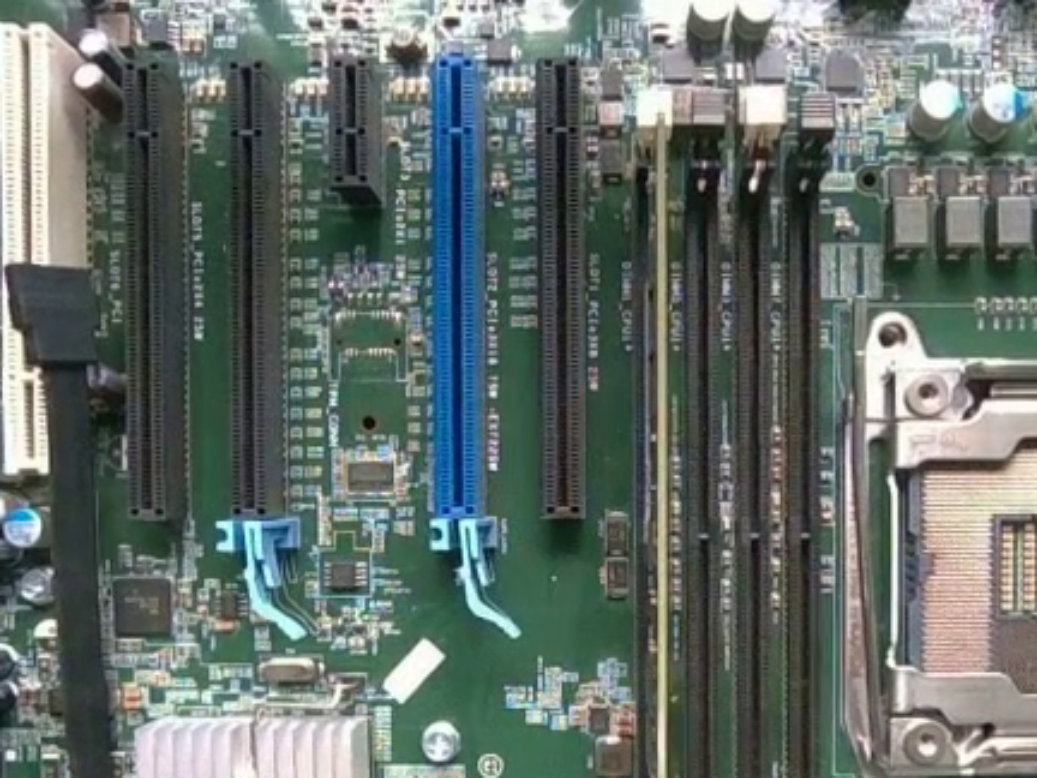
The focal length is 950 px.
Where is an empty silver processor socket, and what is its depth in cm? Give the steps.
Location: (1030, 565)
Endpoints: (1034, 358), (1034, 776)
Apparent size = 776 - 358 = 418 px
True size: about 8.4 cm
Depth = focal length * true size / apparent size = 950 * 8.4 / 418 = 19.1 cm
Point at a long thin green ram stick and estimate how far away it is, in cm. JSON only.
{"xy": [658, 459], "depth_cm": 18.8}
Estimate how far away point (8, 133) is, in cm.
17.7
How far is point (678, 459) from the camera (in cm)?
19.2
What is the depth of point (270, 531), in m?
0.184
